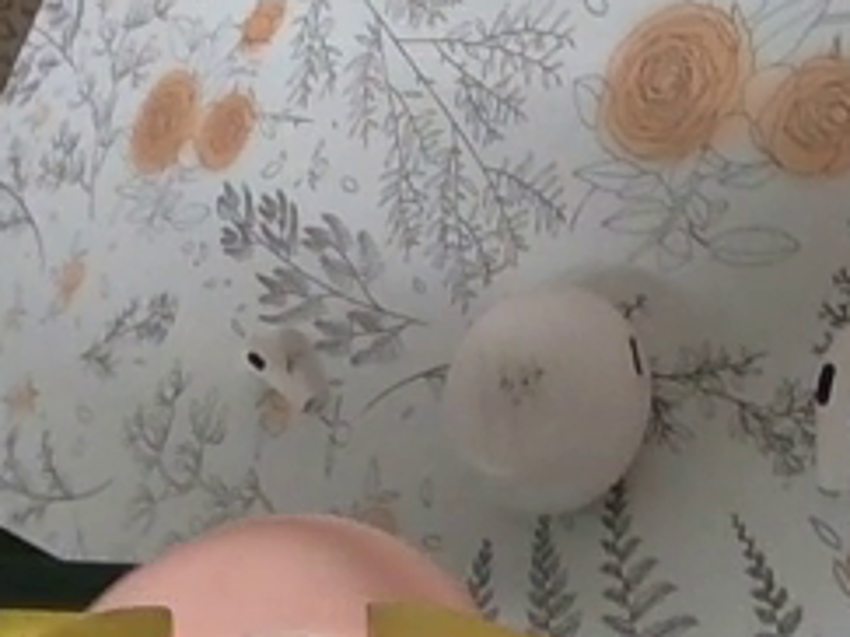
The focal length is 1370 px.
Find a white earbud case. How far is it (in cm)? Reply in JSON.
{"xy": [550, 379], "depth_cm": 28.5}
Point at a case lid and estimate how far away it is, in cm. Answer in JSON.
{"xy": [299, 565], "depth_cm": 12.0}
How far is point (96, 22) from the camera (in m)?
0.560
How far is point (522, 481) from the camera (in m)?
0.285
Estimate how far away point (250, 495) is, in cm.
38.0
